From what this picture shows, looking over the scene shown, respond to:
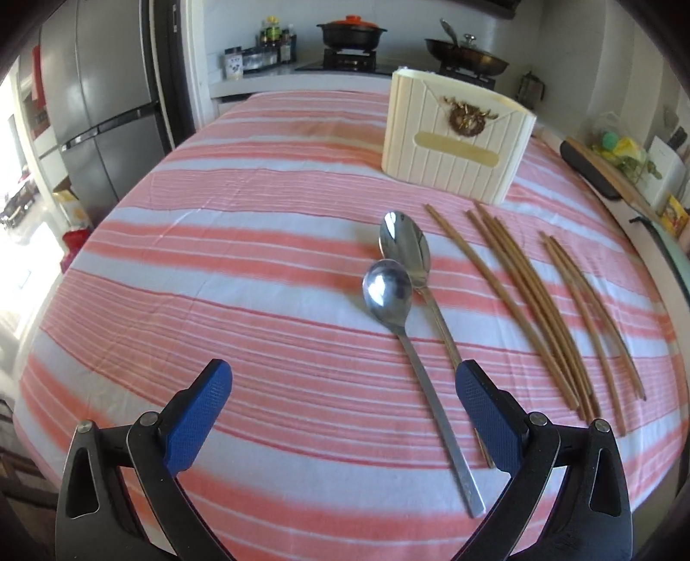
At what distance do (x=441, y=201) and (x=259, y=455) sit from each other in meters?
0.279

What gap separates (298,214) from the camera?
9.46 inches

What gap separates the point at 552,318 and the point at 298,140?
38.5 cm

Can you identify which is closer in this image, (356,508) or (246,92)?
(356,508)

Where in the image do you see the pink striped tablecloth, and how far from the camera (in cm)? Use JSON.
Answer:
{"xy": [216, 268], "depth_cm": 19.7}

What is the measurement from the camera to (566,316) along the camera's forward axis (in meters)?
0.183

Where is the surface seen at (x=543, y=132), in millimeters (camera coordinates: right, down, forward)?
(613, -466, 538)

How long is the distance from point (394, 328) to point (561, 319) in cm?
15.9

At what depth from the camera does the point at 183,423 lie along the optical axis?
0.215 feet

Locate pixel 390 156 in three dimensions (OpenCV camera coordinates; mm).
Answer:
(54, -147, 276)

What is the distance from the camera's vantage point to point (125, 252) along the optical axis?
0.205m

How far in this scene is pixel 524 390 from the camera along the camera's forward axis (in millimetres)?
143

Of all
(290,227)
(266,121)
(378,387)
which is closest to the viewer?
(378,387)

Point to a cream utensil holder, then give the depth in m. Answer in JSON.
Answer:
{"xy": [457, 143], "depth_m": 0.232}

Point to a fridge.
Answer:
[99, 108]

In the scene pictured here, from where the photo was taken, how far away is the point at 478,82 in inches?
25.46

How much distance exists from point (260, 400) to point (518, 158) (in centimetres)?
32.8

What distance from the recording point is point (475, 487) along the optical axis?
0.346 ft

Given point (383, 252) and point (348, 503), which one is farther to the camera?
point (383, 252)

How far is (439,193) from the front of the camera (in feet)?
0.905
